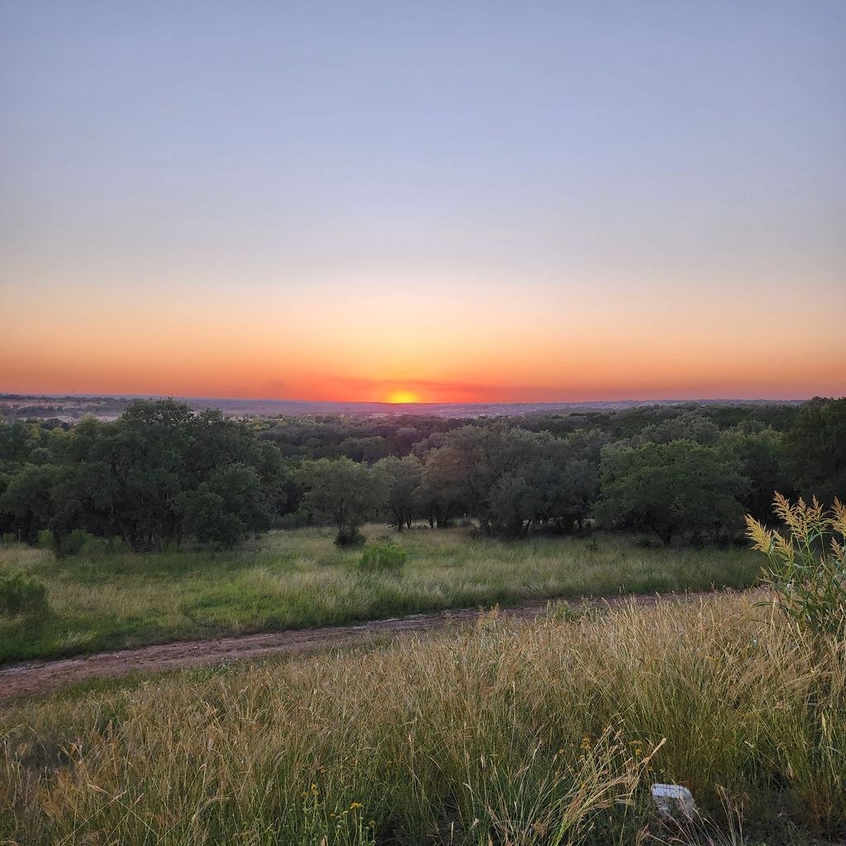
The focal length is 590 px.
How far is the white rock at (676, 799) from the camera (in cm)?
279.7
